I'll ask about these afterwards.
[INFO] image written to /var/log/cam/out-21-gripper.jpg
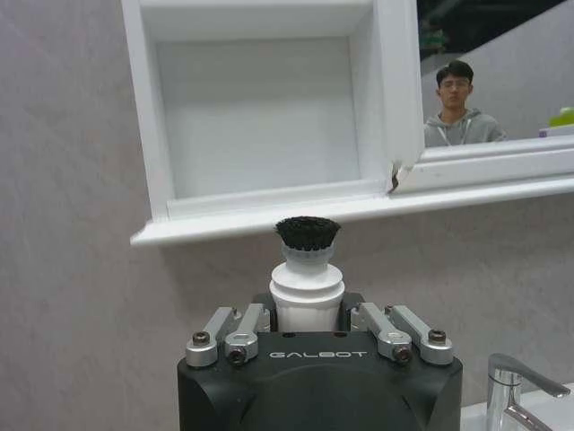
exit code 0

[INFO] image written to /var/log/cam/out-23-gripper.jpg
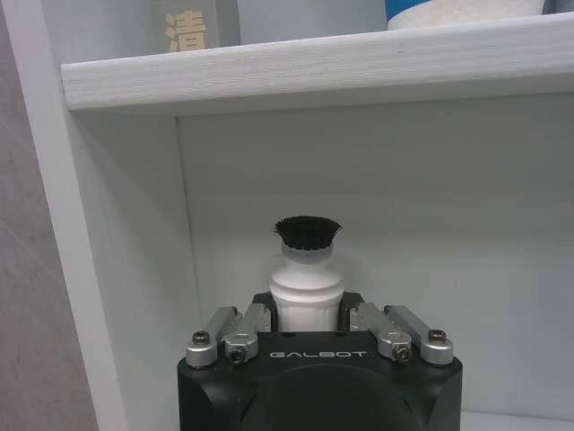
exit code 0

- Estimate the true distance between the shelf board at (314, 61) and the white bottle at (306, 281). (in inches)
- Somewhere around 4.1 inches.
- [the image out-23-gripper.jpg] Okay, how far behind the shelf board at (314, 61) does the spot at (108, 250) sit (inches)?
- Around 1.6 inches deeper.
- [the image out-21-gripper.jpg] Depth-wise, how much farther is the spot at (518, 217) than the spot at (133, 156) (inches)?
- Depth difference is 4.1 inches.
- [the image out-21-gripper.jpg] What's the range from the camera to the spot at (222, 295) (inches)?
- 20.4 inches from the camera.
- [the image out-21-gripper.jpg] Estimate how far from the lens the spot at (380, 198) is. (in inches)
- Approximately 17.3 inches.
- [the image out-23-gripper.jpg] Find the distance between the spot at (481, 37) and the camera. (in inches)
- Looks like 4.3 inches.
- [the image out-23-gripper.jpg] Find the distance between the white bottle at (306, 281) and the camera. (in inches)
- Depth: 7.1 inches.
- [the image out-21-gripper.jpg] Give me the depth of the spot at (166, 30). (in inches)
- 16.8 inches or so.
